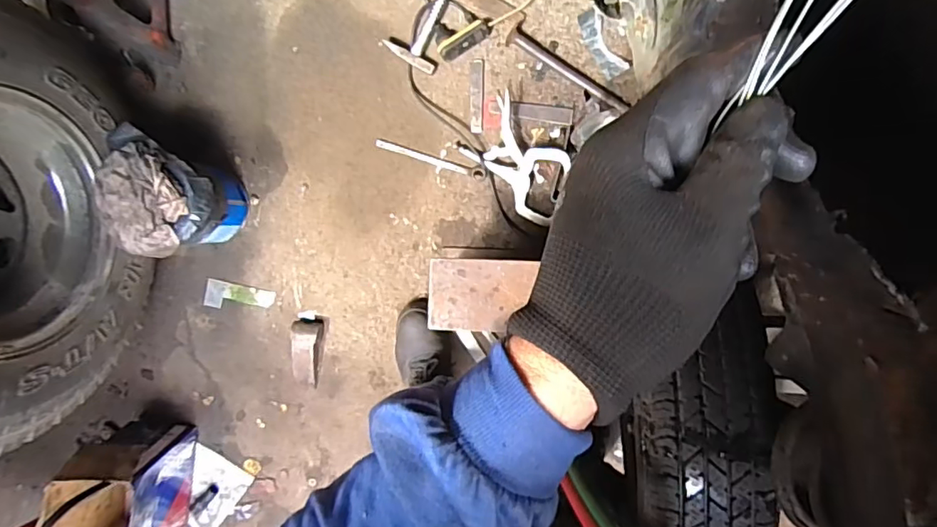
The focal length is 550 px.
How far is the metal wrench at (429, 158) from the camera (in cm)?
117.8
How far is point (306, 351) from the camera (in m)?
1.181
